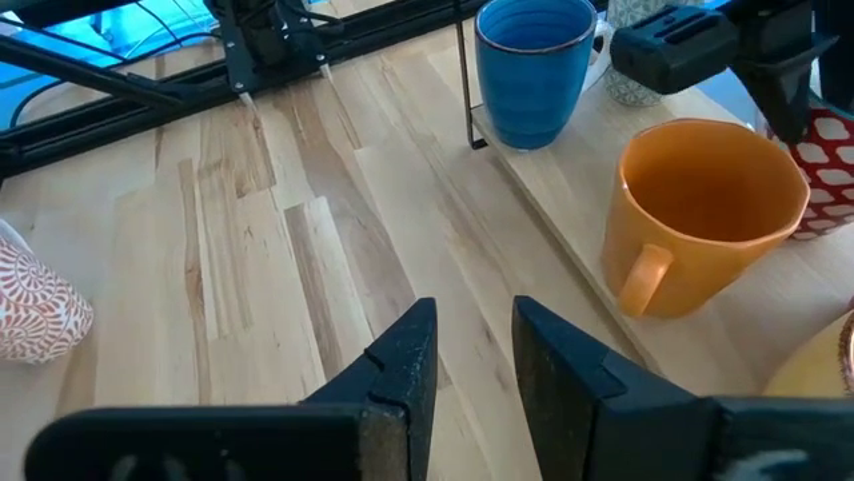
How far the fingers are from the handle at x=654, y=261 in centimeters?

14 centimeters, roughly.

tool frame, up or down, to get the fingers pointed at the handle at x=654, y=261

Go down.

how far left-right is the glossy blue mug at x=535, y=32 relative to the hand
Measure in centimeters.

From here, 7 centimeters right.

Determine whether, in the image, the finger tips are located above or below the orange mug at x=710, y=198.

The finger tips appear below the orange mug at x=710, y=198 in the image.

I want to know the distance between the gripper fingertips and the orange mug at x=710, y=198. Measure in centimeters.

I'd put it at 23 centimeters.

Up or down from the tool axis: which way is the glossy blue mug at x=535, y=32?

Shift up.

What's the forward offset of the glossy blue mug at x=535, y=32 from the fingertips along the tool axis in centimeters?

About 29 centimeters.

